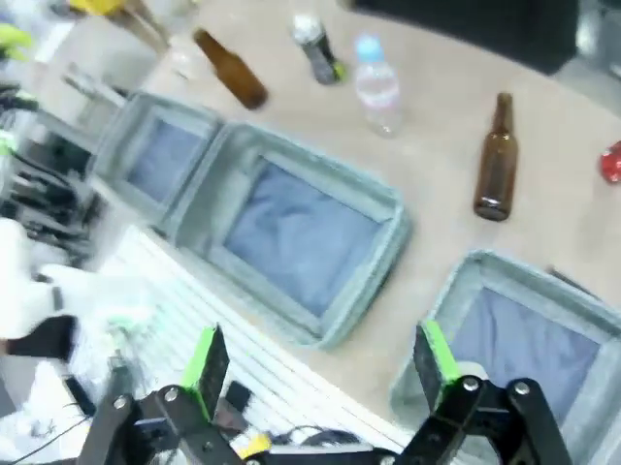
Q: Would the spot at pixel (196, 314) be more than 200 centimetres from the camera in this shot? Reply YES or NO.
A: NO.
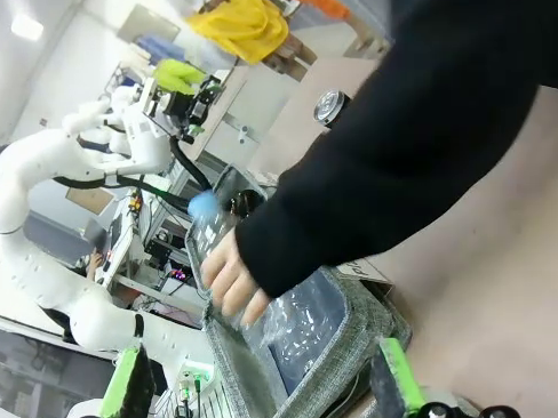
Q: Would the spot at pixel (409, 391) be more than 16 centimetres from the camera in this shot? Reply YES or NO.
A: NO.
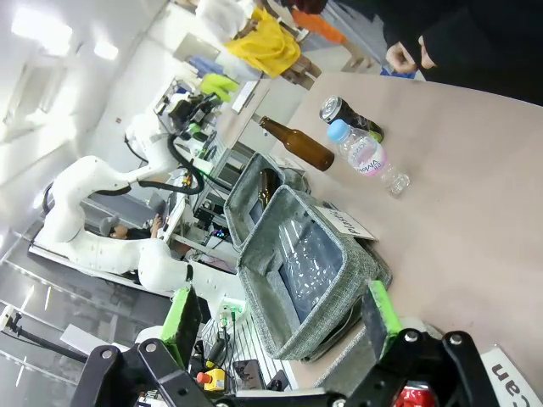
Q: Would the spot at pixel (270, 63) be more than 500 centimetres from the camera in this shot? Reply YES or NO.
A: NO.
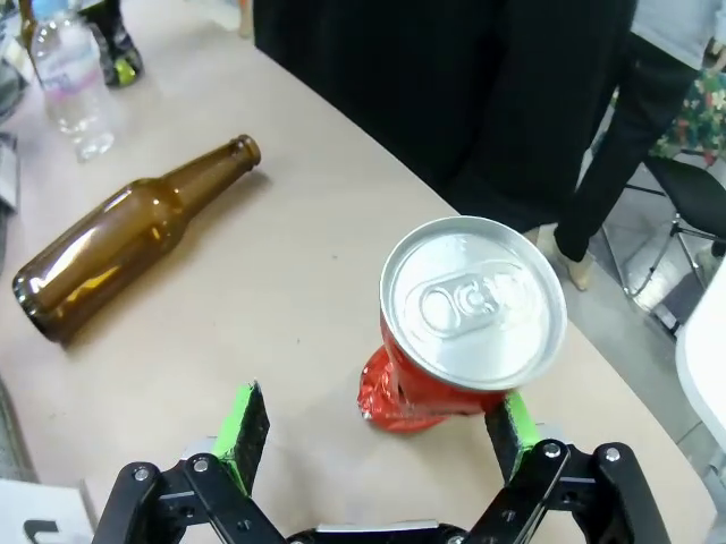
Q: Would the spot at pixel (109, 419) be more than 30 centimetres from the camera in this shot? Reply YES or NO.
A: NO.
